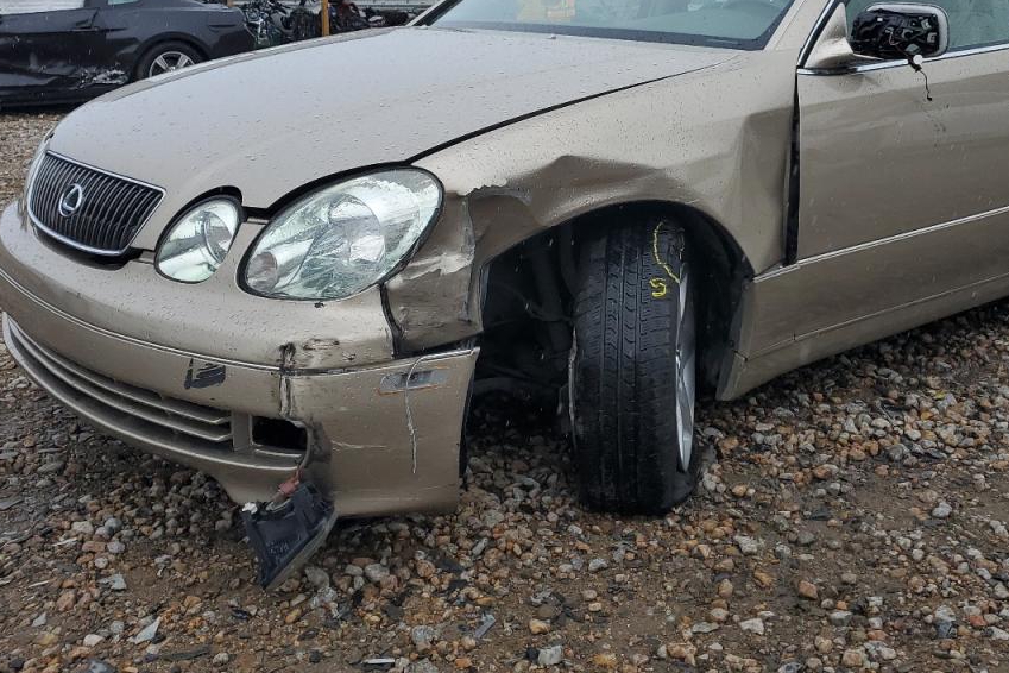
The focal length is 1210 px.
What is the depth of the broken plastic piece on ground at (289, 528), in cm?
231.4
